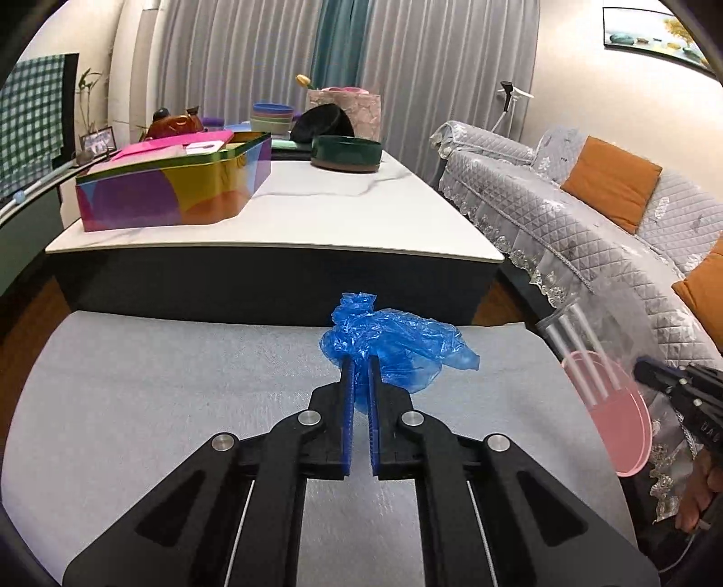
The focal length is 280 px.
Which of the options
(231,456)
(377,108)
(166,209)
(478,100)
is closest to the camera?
(231,456)

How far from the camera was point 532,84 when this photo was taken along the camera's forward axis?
1.470 meters

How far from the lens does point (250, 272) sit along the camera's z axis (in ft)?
0.811

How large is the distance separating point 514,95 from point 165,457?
7.950ft

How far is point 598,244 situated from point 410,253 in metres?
0.669

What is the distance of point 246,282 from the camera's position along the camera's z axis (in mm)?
253

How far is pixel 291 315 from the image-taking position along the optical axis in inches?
11.17

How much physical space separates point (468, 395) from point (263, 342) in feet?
0.698

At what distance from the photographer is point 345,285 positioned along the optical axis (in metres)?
0.270

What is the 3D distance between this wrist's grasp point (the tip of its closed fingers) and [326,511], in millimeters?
124

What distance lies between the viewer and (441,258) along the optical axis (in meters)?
0.266

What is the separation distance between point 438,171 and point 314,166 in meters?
1.373

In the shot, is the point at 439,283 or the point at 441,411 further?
the point at 439,283

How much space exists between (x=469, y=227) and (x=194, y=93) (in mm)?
2143

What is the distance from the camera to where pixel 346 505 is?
15.7 cm

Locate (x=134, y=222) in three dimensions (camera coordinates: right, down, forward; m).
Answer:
(-0.255, -0.080, 0.227)

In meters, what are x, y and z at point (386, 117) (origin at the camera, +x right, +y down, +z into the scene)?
(0.179, -1.284, 1.722)

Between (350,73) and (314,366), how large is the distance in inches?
78.28

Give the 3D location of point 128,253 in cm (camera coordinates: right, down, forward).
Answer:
(-24.4, -4.2, 21.2)

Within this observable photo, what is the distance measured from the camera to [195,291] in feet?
0.823

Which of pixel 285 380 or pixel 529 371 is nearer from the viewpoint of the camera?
pixel 285 380

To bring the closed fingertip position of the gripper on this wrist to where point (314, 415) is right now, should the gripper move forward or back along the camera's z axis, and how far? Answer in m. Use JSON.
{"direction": "back", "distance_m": 0.059}

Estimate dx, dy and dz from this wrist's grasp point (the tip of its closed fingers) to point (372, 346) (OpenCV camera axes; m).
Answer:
(0.005, -0.013, -0.013)

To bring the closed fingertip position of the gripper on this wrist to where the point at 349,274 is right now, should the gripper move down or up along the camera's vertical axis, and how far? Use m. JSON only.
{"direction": "up", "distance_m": 0.054}

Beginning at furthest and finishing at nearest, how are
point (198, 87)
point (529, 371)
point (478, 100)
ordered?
point (478, 100)
point (198, 87)
point (529, 371)

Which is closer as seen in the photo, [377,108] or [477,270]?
[477,270]

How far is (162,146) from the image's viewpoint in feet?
0.847
